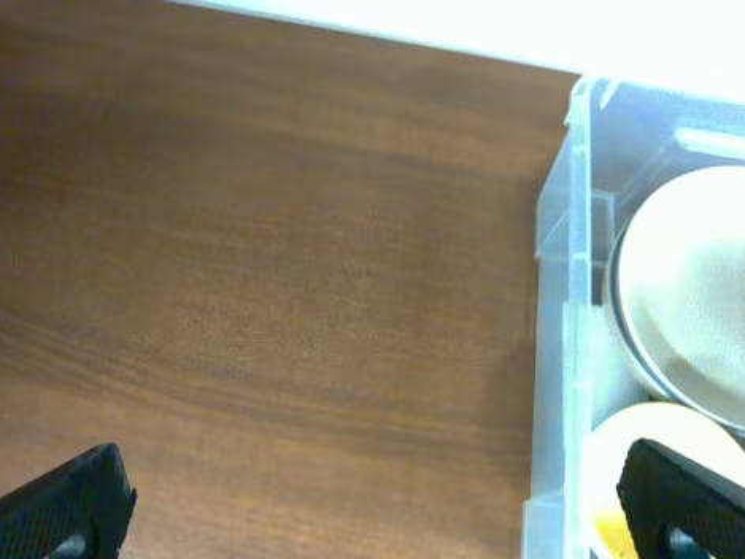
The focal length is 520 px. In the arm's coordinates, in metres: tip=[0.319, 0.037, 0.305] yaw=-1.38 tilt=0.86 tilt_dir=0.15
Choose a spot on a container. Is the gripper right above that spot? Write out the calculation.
Container: pixel (650, 134)
Going straight down, the gripper lands at: (359, 497)
Error right in the image ≈ 0.223 m
Error up in the image ≈ 0.268 m
Image right, in the arm's axes = (cos(yaw), sin(yaw)) = (cos(-1.38), sin(-1.38)) = (0.190, -0.982)
Image up, in the arm's axes = (-sin(yaw), cos(yaw)) = (0.982, 0.190)
Move = error right × image right + error up × image up = 0.223 × (0.190, -0.982) + 0.268 × (0.982, 0.190) = (0.306, -0.168) m
Target = tip + move = (0.319, 0.037) + (0.306, -0.168) = (0.625, -0.131) m
Length of the move = √(0.306² + (-0.168)²) = 0.349 m
Lined up (within 0.02 m)? 0.349 ≥ 0.02, so no
